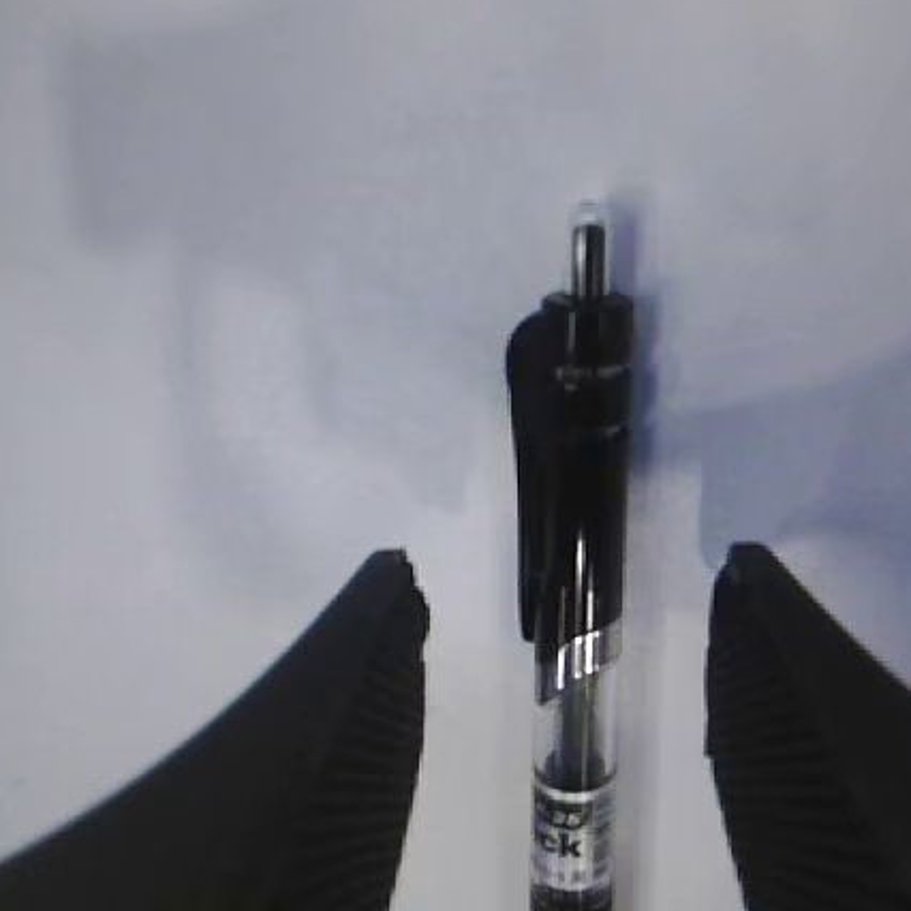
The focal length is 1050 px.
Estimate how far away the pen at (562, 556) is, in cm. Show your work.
True span ≈ 1.4 cm
Edges: (518, 555), (625, 559)
Span in the image = sqrt((625 - 518)^2 + (559 - 555)^2) = 107 px
Distance from the camera = focal length * true span / span in the image = 1050 * 1.4 / 107 = 13.7 cm
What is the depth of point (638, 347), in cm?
13.4
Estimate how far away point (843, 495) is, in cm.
13.2
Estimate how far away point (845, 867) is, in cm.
7.1
